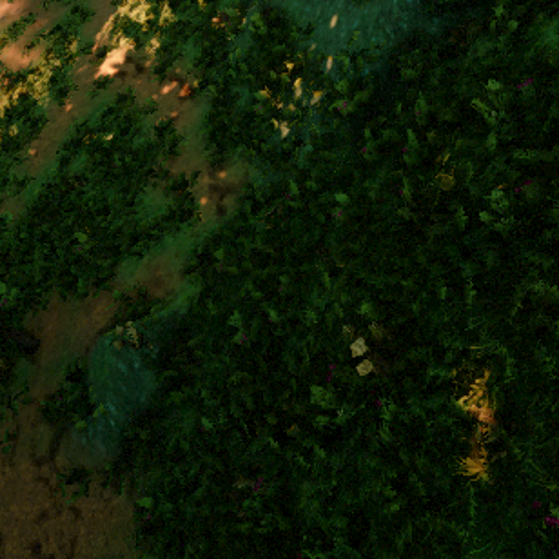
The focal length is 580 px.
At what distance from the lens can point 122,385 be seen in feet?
30.0

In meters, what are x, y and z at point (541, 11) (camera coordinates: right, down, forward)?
(3.14, -3.27, 7.16)

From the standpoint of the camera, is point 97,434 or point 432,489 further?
point 97,434

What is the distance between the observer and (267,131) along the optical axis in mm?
10618

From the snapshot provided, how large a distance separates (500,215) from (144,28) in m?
12.6

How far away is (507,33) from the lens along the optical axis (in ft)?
23.9

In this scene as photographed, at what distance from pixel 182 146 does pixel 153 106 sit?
69.7 inches

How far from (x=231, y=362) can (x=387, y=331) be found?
139 inches

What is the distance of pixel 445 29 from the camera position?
850cm

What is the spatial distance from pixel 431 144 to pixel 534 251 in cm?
286

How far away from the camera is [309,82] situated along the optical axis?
1001 cm

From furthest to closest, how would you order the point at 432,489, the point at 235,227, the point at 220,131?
1. the point at 220,131
2. the point at 235,227
3. the point at 432,489

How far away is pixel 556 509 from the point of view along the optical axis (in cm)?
354

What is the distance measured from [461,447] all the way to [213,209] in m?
6.82

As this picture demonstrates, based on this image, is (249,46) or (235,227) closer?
(235,227)

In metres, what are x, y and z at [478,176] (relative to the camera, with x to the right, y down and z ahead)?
(1.97, -1.06, 6.02)

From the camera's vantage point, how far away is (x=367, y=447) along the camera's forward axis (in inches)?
248

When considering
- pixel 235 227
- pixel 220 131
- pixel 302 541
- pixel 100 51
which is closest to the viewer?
pixel 302 541

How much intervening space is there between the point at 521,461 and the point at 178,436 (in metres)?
5.57

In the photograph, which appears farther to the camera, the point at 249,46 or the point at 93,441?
the point at 249,46

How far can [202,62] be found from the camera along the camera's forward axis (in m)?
13.0

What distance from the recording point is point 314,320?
24.9 feet

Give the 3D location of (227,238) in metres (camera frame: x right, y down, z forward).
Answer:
(-0.91, -0.72, 9.79)
